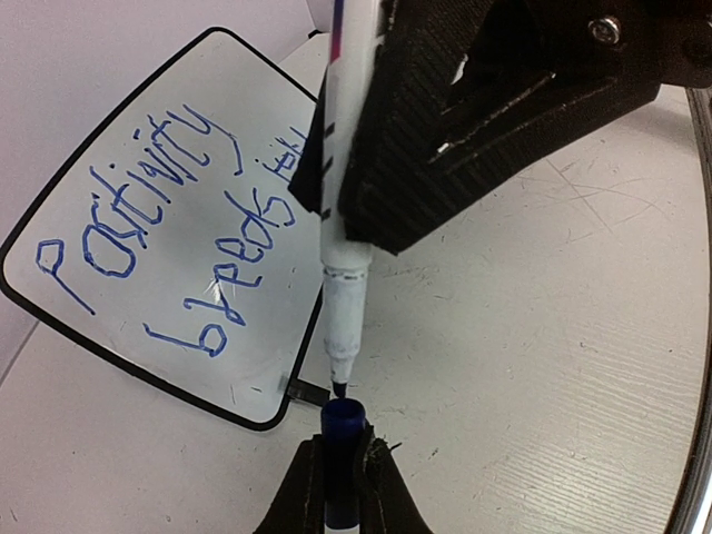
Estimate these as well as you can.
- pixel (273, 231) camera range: 0.281 metres
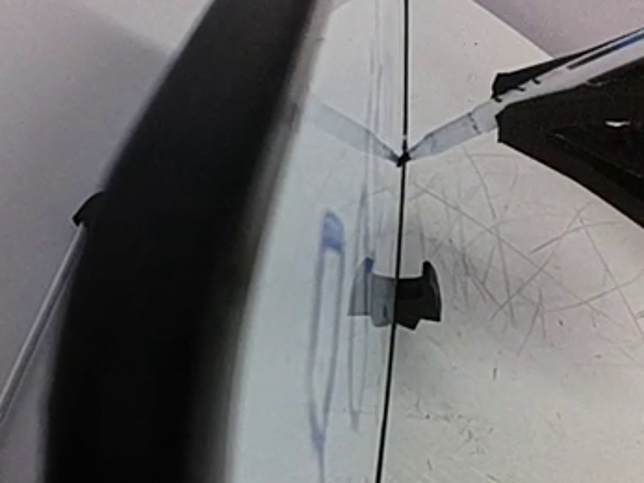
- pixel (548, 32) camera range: 0.639 metres
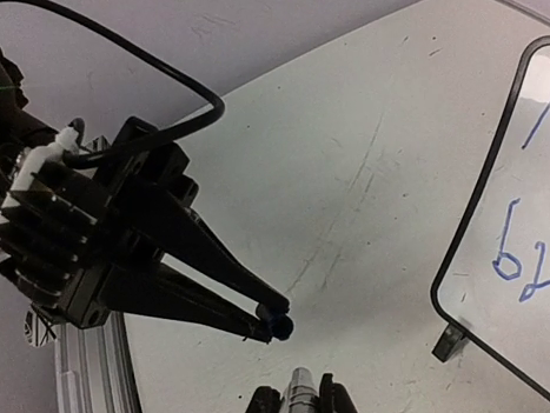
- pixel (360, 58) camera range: 0.573 metres
